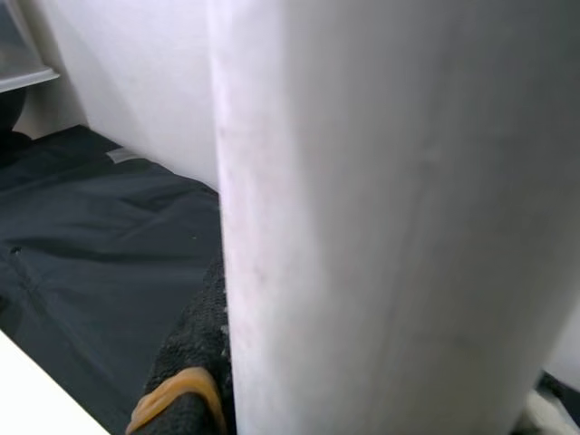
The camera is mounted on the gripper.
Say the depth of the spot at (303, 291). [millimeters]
55 mm

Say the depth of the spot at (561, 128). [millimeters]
48 mm

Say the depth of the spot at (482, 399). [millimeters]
58 mm

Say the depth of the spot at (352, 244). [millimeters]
51 mm

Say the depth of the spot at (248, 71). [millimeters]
51 mm

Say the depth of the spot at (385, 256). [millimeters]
51 mm

